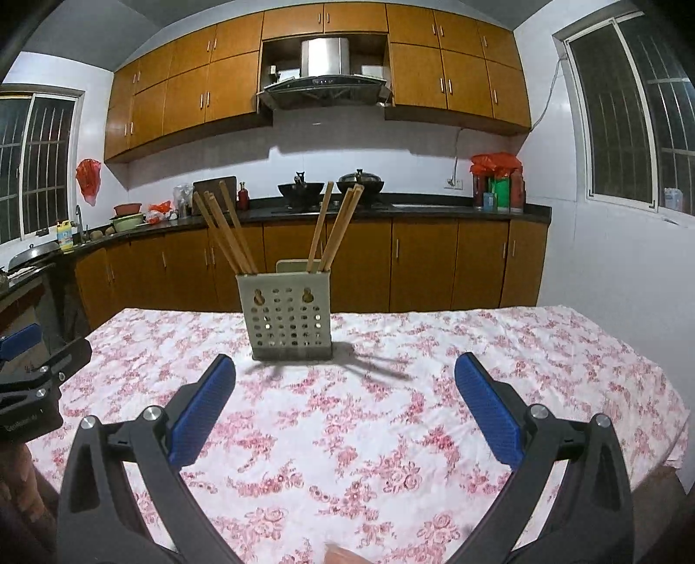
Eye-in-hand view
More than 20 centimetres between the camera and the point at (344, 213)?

yes

